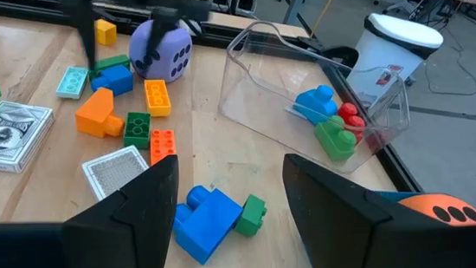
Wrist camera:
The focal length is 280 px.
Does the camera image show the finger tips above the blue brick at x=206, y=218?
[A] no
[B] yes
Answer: B
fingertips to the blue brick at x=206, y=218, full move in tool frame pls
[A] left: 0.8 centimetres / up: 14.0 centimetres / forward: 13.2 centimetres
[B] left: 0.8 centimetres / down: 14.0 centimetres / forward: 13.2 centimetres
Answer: B
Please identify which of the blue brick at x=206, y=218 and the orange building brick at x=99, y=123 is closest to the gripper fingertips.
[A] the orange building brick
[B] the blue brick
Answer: B
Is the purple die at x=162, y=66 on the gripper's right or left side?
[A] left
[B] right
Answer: A
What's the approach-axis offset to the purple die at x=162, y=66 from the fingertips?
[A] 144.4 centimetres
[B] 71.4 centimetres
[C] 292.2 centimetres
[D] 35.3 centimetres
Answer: D
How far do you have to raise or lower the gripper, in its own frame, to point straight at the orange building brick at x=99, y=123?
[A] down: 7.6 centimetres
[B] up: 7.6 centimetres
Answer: A
